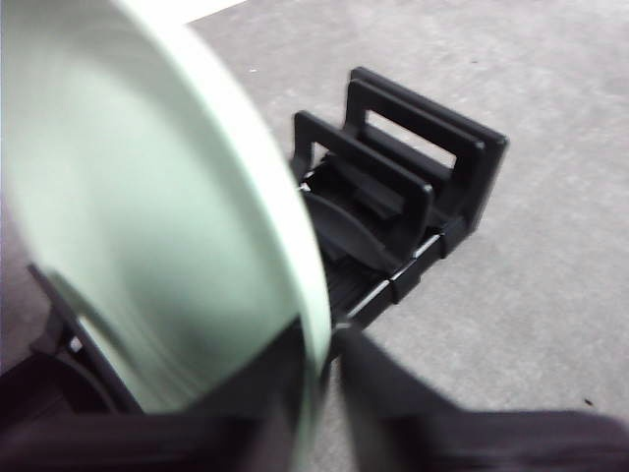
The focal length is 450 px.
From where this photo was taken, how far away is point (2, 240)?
31.8 cm
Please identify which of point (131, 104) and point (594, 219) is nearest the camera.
point (131, 104)
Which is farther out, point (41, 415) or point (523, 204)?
point (523, 204)
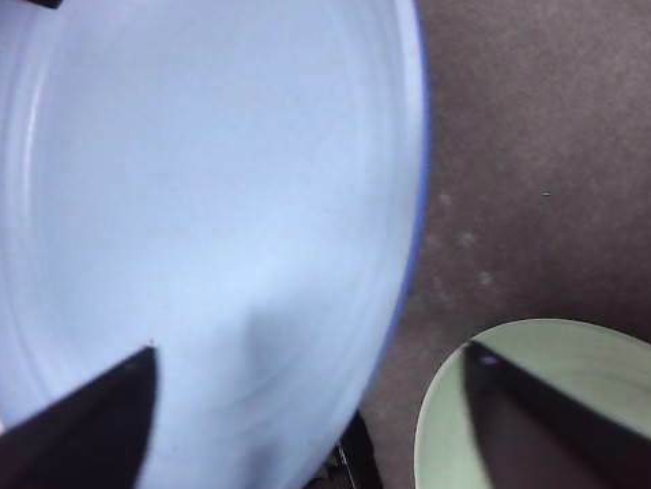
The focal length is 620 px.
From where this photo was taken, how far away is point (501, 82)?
30.4 cm
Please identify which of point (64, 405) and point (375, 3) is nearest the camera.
point (64, 405)
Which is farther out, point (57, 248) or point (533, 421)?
point (57, 248)
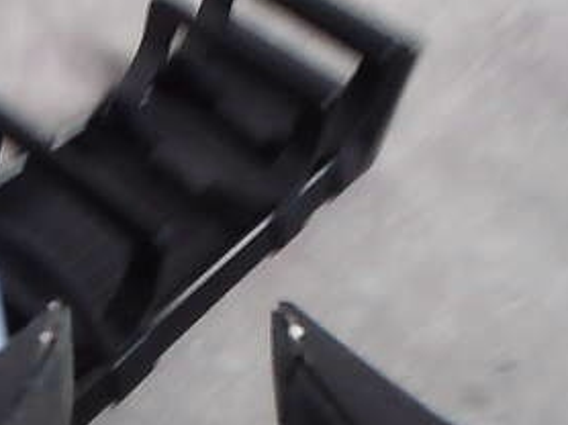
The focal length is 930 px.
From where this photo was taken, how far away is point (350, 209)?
47.0 cm
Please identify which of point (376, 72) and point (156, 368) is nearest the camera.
point (156, 368)
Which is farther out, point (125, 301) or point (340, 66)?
point (340, 66)
